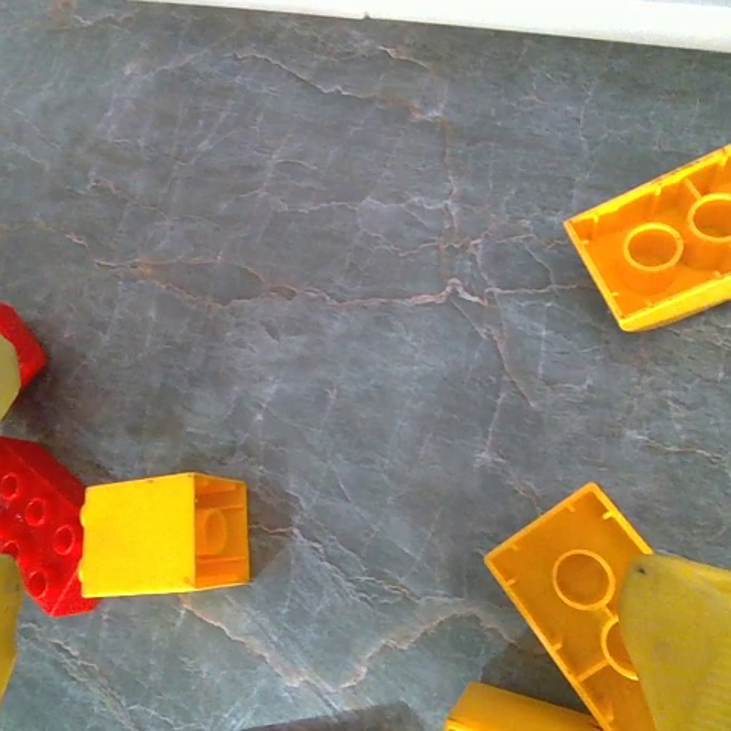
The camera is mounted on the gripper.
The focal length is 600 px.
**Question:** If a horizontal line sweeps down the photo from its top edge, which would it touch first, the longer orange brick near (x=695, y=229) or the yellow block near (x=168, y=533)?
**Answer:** The longer orange brick.

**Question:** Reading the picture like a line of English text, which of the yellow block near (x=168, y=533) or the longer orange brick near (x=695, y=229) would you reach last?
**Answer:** The longer orange brick.

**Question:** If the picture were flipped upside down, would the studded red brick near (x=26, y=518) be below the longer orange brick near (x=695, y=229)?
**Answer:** No.

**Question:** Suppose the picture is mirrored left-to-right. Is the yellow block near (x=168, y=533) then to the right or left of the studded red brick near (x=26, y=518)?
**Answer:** Left.

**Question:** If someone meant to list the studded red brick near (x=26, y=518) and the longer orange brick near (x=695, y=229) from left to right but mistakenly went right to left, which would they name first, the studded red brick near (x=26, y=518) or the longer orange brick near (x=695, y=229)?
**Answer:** The longer orange brick.

